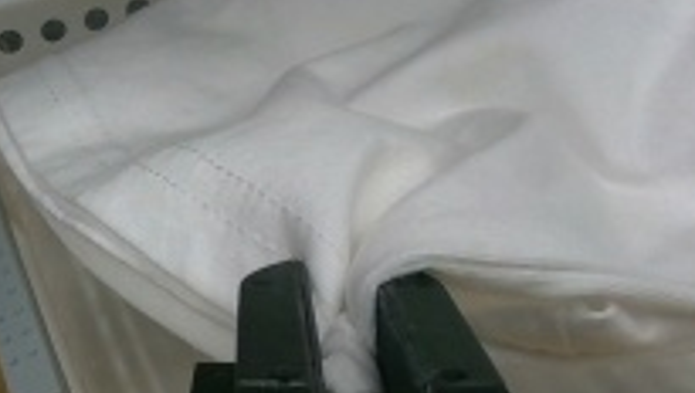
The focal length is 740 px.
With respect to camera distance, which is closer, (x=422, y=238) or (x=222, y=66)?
(x=422, y=238)

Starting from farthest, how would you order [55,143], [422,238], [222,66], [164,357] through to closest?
[164,357] → [222,66] → [55,143] → [422,238]

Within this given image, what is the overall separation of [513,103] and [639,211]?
3.2 centimetres

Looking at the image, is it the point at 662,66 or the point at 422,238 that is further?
the point at 662,66

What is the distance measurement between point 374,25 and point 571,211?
0.070m

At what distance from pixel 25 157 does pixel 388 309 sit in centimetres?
8.4

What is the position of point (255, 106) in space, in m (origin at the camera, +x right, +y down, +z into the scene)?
(-0.019, -0.018, 0.151)

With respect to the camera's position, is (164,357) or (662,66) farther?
(164,357)

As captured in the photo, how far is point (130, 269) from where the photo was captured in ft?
0.377

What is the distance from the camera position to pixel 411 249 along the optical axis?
106mm

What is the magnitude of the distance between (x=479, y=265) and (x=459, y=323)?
0.064 ft

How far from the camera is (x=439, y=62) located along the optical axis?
0.507 feet

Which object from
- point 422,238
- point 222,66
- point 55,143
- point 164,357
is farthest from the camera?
point 164,357

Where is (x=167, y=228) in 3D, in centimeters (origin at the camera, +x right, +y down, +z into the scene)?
(-2.9, 0.5, 11.6)

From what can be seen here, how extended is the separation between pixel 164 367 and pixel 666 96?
16.6cm

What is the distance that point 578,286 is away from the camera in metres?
0.113

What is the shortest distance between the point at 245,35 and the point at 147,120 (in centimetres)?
3.6

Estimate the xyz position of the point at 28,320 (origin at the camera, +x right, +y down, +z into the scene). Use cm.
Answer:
(-7.3, 2.8, 15.9)

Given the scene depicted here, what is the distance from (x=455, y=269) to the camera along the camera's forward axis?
106mm

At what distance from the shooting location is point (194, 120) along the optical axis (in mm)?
152

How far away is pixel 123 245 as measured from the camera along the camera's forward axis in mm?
115

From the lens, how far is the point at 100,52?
169 millimetres

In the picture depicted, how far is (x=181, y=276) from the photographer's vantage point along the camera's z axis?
11.1 centimetres
